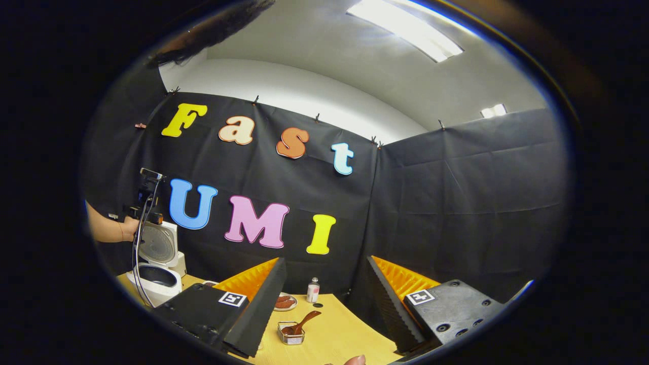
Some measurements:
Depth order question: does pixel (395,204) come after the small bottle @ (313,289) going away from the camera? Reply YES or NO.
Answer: YES.
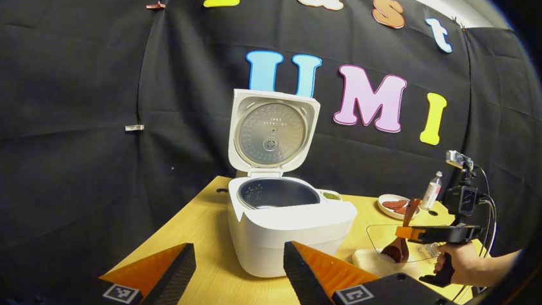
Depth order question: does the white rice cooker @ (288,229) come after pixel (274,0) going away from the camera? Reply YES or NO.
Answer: NO.
